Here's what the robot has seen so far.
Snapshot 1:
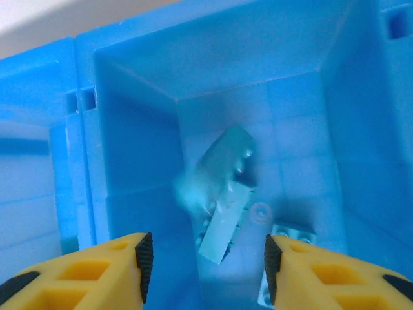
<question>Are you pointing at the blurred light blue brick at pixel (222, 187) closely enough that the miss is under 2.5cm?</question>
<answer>no</answer>
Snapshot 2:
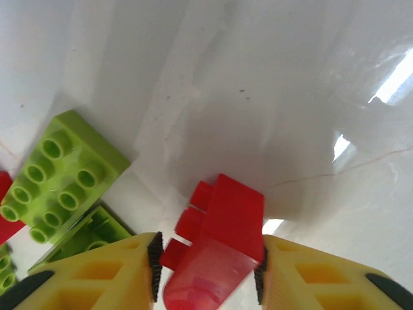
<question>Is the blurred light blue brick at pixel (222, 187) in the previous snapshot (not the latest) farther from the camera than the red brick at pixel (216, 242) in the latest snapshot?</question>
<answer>yes</answer>
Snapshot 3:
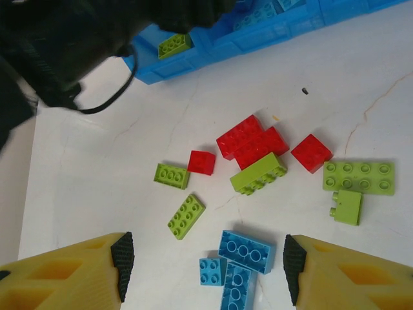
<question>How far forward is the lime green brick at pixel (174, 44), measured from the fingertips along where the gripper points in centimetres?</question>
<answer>42.3cm</answer>
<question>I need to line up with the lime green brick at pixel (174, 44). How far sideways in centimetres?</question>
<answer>left by 6.1cm</answer>
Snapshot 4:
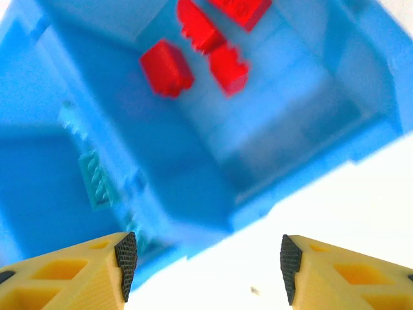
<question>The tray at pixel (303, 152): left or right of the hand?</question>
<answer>right</answer>
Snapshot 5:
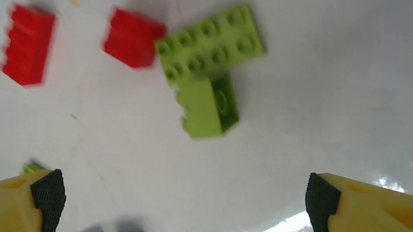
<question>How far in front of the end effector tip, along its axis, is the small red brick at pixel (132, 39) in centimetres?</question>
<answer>10.3cm</answer>
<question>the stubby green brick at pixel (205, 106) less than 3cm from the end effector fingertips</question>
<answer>no</answer>
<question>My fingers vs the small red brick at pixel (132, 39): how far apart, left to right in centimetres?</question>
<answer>left by 3.3cm</answer>
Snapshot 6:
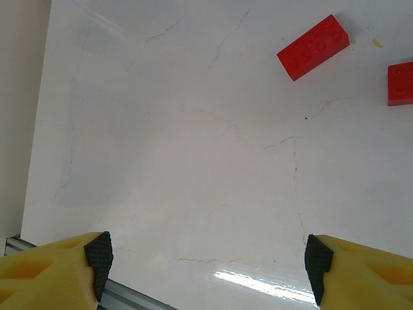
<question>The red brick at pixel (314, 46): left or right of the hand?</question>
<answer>right</answer>
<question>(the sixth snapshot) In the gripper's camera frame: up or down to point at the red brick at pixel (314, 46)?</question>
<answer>up</answer>
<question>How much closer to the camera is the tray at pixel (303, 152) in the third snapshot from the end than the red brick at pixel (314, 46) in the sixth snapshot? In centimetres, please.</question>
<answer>3.9cm</answer>
